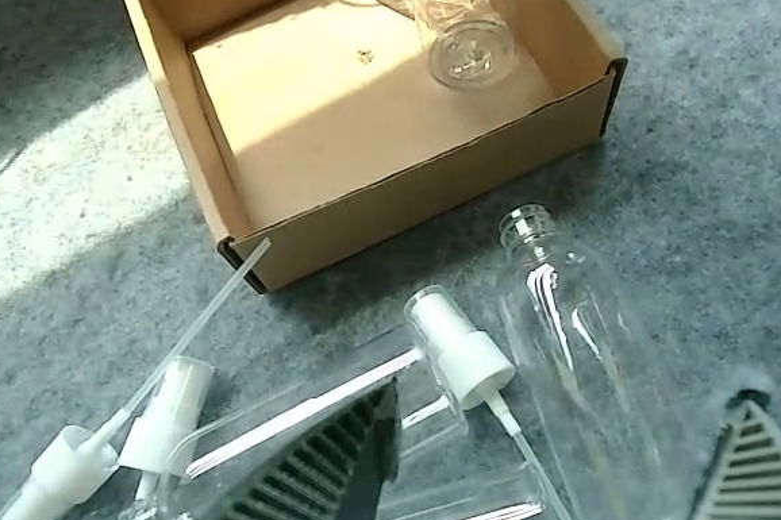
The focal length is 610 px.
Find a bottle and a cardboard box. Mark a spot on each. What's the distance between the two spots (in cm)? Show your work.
Bottle: pixel (581, 355), depth ≈ 21.3 cm
Cardboard box: pixel (323, 142), depth ≈ 26.3 cm
Offset across the image ≈ 13.1 cm
Depth offset = 26.3 − 21.3 = 5.0 cm
Total distance = √(offset across the image² + depth offset²) = √(13.1² + 5.0²) = 14.0 cm
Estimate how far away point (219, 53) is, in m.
0.290
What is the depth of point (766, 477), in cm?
9.4
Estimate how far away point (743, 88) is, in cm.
24.3
